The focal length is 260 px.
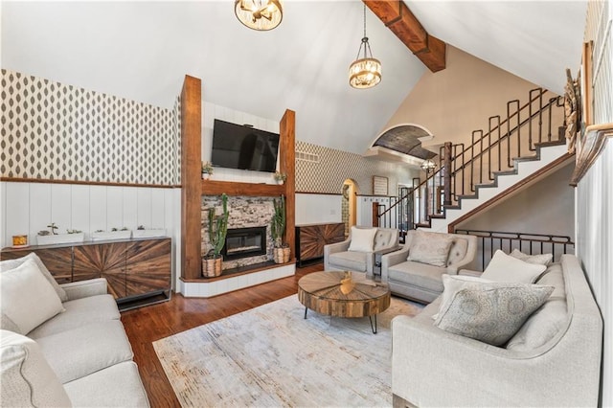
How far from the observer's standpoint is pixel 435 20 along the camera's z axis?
3.78m

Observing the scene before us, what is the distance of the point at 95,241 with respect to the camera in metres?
3.24

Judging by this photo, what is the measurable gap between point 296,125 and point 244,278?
10.8 feet

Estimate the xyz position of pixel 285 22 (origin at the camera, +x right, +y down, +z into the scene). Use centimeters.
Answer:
(-31, -270, 383)

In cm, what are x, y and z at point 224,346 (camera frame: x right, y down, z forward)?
(-77, 133, 242)

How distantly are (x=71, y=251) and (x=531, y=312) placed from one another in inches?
166

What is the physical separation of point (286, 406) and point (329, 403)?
11.1 inches

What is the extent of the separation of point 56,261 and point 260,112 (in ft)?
11.9

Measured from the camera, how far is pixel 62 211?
10.6 feet

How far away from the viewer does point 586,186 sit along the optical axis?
6.25ft

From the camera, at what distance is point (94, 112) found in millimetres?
3436

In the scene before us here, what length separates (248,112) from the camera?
15.5 ft

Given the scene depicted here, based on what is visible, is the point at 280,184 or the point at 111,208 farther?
the point at 280,184

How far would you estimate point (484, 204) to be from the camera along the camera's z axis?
4.17 meters

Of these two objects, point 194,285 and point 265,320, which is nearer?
point 265,320

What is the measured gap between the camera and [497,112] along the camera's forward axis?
5266mm

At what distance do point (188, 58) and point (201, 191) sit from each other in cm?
187

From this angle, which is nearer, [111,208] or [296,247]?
[111,208]

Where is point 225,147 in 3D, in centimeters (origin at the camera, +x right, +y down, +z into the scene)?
(-135, -95, 432)

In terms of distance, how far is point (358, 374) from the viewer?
6.63ft

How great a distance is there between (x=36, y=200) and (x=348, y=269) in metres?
4.10

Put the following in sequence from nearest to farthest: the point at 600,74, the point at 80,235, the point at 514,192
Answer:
the point at 600,74
the point at 80,235
the point at 514,192

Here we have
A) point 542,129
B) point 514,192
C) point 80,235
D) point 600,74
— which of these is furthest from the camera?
point 542,129
